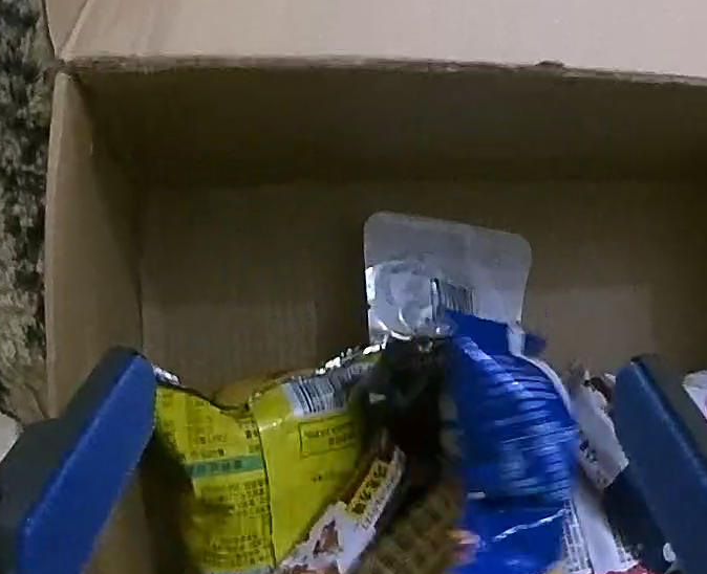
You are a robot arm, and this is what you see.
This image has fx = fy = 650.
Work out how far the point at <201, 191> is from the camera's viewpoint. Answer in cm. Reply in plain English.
The point at <201, 191> sits 23.7 cm from the camera.
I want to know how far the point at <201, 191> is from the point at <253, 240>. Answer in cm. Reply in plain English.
The point at <201, 191> and the point at <253, 240> are 2.7 cm apart.
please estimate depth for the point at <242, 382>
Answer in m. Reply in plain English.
The estimated depth of the point at <242, 382> from the camera is 0.213 m.
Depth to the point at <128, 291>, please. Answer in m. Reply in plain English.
From the lens, the point at <128, 291> is about 0.207 m away.
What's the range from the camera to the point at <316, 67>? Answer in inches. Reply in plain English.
The camera sees the point at <316, 67> at a depth of 5.8 in.
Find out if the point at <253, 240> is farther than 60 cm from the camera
No
